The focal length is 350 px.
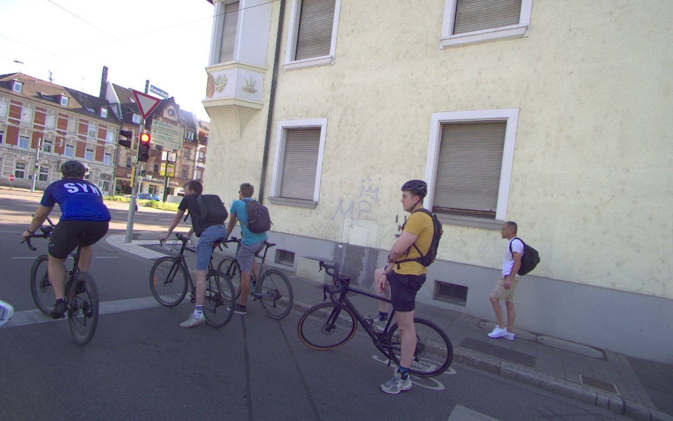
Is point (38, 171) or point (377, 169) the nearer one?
point (377, 169)

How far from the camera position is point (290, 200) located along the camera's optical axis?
840cm

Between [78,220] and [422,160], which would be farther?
[422,160]

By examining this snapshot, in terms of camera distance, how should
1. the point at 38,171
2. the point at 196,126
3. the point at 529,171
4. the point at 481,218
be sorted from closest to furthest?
the point at 529,171 → the point at 481,218 → the point at 38,171 → the point at 196,126

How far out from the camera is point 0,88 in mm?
42341

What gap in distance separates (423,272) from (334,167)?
503 cm

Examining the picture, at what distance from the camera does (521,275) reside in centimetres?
503

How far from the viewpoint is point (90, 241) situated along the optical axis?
137 inches

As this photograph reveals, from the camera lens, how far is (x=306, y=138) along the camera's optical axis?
8613 millimetres

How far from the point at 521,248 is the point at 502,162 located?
1947 mm

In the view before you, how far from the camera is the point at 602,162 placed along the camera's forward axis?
5.41m

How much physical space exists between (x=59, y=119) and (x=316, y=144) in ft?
184

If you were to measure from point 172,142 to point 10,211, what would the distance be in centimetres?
898

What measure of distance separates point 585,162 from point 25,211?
20.0m

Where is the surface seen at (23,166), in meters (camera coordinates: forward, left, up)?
(45.56, 41.40, 6.76)

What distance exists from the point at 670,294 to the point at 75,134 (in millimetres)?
63137

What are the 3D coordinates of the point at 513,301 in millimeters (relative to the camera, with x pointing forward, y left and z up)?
(5186, -2630, -1183)

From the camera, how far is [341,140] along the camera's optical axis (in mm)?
7887

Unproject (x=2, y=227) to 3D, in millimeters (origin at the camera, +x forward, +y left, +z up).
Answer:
(9993, 9677, -200)

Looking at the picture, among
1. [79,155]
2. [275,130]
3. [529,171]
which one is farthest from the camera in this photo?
[79,155]

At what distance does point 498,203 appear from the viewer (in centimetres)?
622

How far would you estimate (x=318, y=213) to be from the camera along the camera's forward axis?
813 cm

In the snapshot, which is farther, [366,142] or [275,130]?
[275,130]
